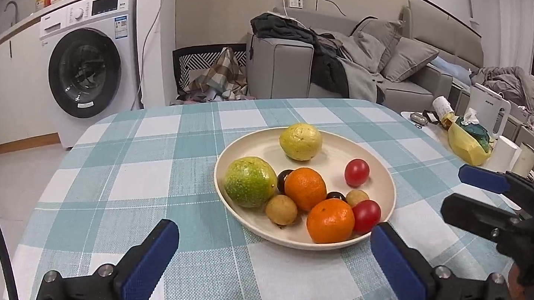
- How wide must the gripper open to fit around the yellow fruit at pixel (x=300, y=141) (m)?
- It measures about 0.049 m.
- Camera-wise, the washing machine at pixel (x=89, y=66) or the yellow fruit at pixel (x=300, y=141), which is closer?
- I'd say the yellow fruit.
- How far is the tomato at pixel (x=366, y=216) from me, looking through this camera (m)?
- 0.183 m from the camera.
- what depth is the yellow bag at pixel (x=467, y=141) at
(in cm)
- 49.2 cm or so.
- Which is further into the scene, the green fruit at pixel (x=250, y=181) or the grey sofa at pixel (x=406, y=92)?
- The grey sofa, I'd say.
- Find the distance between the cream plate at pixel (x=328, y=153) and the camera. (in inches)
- I'd say 12.3 in.
